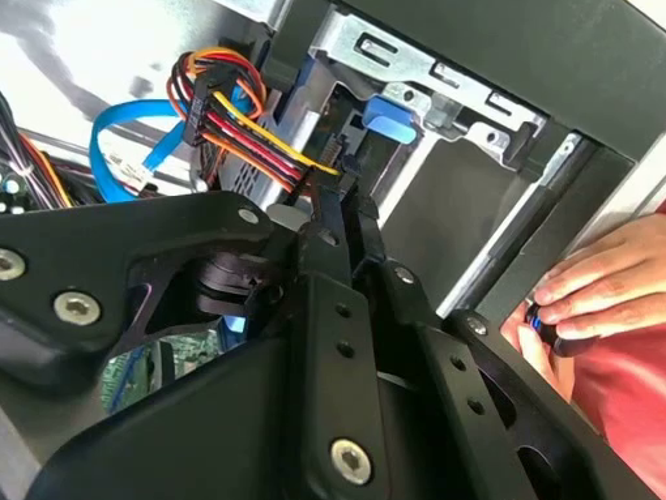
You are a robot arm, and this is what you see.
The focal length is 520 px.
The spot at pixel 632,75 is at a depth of 6 inches.
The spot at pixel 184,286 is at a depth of 4 inches.
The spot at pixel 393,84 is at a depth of 6 inches.
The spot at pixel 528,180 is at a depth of 7 inches.
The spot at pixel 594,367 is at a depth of 24 inches.
